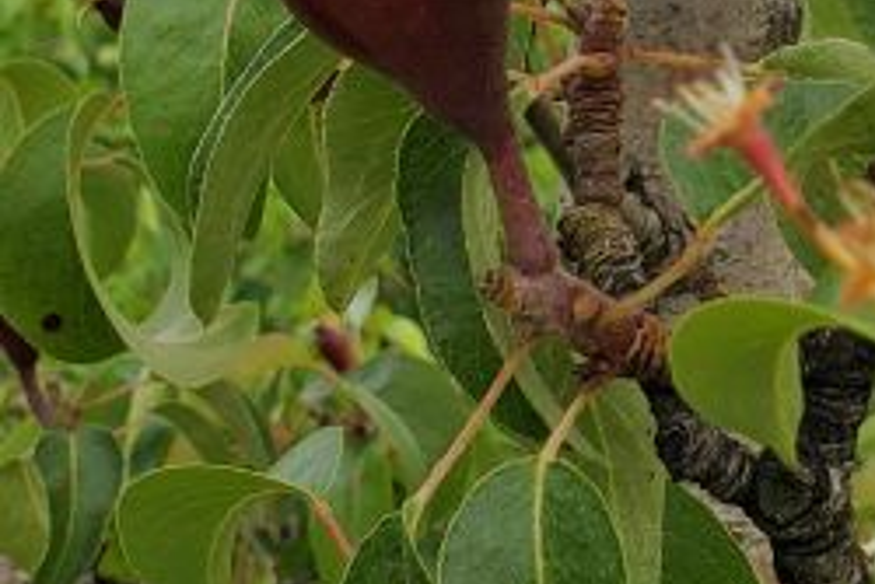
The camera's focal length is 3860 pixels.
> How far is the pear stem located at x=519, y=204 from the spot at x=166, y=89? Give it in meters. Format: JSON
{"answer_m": 0.069}
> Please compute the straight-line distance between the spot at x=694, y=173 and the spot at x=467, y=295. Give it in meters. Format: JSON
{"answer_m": 0.030}
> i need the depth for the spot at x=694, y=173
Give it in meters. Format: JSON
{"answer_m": 0.455}
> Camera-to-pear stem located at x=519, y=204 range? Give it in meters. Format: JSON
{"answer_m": 0.429}
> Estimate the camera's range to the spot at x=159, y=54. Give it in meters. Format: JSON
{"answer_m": 0.478}
